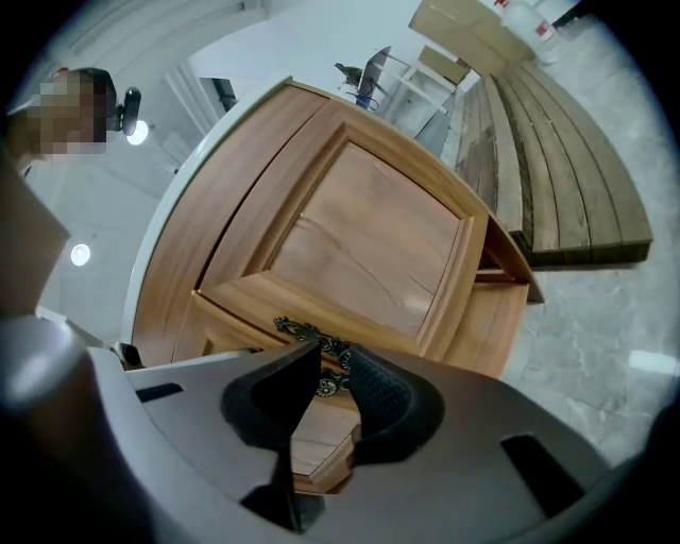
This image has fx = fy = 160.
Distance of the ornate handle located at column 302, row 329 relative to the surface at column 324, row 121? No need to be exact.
23 centimetres
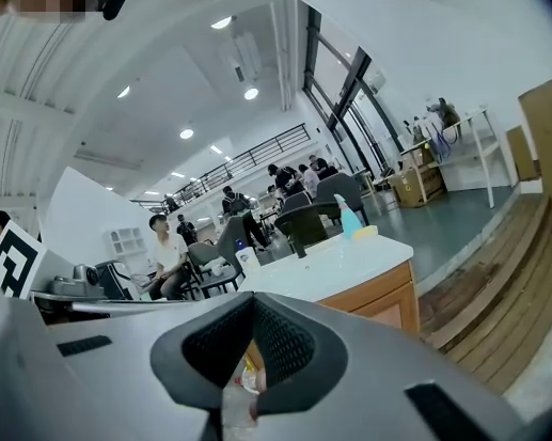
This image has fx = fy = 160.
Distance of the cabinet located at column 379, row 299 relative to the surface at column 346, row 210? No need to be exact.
39 centimetres
